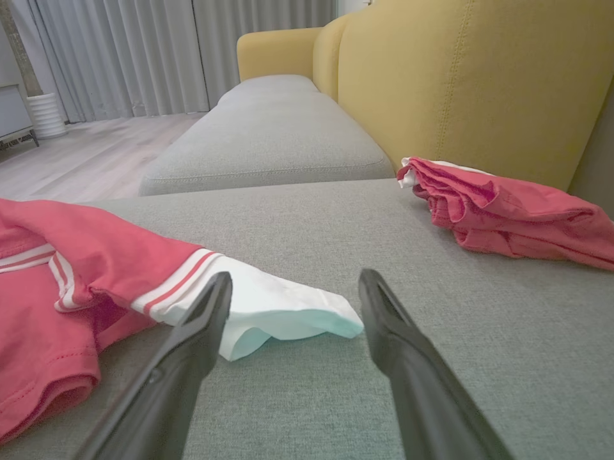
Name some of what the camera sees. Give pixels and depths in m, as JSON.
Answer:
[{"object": "garment", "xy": [41, 255], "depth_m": 0.226}]

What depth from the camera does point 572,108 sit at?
55.8cm

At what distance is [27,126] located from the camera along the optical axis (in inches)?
100.98

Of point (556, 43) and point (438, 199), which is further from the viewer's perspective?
point (556, 43)

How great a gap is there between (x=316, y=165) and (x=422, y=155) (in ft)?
0.676

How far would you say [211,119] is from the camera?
1035 millimetres

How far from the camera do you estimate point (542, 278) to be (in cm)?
25.1

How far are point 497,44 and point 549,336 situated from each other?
486mm

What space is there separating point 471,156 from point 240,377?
0.576 metres

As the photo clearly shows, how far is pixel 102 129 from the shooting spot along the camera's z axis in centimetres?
312.2

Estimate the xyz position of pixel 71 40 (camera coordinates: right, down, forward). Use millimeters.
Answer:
(-2451, -1987, 3221)

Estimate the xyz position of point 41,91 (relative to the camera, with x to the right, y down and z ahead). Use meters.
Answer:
(-2.552, -1.339, 2.921)

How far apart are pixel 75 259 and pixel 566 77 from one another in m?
0.712

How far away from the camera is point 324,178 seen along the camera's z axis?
664mm

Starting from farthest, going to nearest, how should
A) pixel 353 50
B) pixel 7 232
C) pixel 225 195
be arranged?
pixel 353 50
pixel 225 195
pixel 7 232

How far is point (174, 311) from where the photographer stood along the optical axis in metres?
0.173

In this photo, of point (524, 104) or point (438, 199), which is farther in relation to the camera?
point (524, 104)

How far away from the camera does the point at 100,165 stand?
196.4cm
